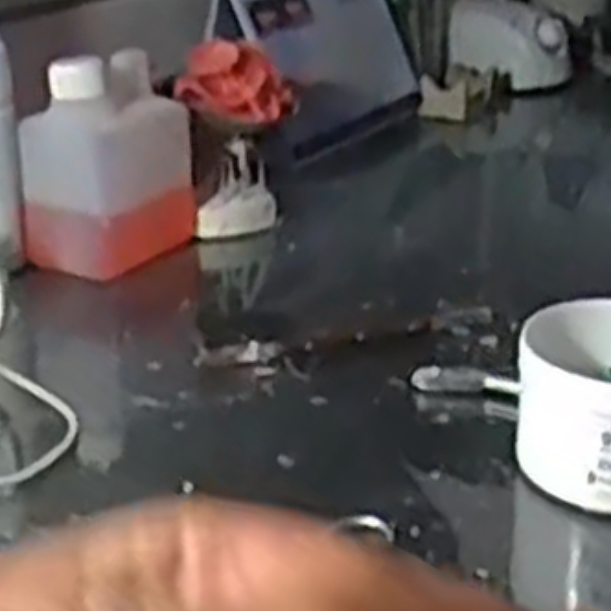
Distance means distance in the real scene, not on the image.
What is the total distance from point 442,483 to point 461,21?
0.773 metres

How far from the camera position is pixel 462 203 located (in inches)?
53.35

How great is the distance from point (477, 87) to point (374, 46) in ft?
0.397

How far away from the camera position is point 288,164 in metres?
0.992

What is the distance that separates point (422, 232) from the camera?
132.4 centimetres

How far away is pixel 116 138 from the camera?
2.627 feet

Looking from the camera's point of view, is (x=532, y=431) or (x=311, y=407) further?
(x=311, y=407)

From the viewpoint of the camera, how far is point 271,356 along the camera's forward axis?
696mm

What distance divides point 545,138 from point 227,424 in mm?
770

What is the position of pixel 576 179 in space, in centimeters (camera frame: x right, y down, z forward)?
(28.3, -13.1, 137.3)

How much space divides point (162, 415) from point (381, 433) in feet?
0.352

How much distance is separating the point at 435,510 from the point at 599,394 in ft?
0.284

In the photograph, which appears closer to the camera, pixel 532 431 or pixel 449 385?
pixel 532 431

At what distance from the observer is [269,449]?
2.008 ft

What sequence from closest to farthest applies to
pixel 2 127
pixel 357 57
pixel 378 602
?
1. pixel 378 602
2. pixel 2 127
3. pixel 357 57

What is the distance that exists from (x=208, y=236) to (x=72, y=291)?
0.108m

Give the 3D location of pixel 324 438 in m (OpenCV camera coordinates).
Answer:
(0.009, 0.061, 0.619)

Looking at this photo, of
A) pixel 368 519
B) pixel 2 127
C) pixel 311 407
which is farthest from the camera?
pixel 2 127

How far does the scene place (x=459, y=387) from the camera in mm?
661

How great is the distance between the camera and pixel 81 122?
0.789m

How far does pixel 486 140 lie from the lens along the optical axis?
124.2 cm

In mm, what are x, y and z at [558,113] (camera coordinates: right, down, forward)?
(254, -193, 1321)

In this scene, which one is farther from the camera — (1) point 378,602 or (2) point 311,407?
(2) point 311,407
